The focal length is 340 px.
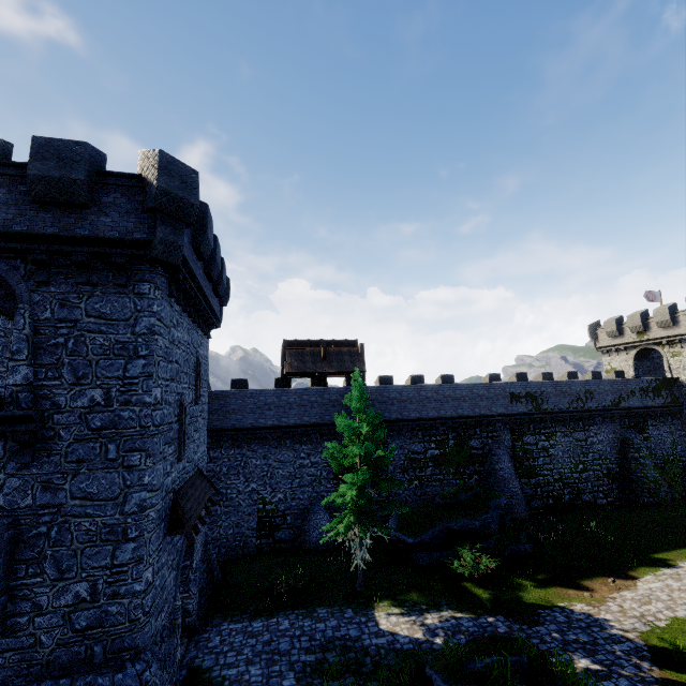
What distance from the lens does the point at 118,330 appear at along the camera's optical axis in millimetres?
10000

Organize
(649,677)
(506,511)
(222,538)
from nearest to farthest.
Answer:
(649,677) < (222,538) < (506,511)

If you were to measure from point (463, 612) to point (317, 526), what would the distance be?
10551 mm

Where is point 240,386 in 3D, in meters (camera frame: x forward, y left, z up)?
(27.66, 8.25, -3.50)

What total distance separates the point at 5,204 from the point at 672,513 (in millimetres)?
39695

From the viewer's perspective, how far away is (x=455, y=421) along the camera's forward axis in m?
26.6

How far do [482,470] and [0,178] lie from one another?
30577mm

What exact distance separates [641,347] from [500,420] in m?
20.3

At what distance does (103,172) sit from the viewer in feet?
33.4

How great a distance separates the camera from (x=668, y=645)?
1259 cm

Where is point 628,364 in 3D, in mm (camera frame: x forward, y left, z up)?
(36719, -30580, -2352)

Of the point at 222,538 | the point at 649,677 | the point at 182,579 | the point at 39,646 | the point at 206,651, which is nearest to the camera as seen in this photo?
the point at 39,646

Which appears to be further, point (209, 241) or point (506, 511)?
point (506, 511)

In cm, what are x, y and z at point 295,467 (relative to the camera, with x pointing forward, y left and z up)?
(2389, 332, -870)

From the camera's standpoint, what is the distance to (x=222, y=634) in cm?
1426

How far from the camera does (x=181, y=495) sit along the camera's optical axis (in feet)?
41.0

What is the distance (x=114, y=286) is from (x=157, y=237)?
1.95m

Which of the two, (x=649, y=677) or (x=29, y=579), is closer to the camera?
(x=29, y=579)

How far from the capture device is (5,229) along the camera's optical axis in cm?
930

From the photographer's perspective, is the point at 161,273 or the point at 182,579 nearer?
the point at 161,273

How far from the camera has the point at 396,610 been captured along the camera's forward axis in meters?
15.1

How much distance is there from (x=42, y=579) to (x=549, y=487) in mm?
31660

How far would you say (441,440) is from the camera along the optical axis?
26.6 metres
